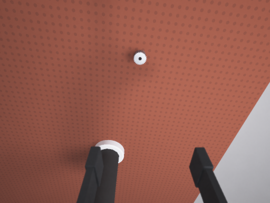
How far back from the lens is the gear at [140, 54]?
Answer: 299 mm
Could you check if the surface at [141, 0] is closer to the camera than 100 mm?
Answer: no
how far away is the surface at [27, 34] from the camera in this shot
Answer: 301 mm
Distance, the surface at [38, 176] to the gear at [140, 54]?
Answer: 558 mm
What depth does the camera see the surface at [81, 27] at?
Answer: 292 mm
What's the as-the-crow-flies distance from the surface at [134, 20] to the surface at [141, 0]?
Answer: 33 mm
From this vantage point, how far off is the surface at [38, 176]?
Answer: 549 mm
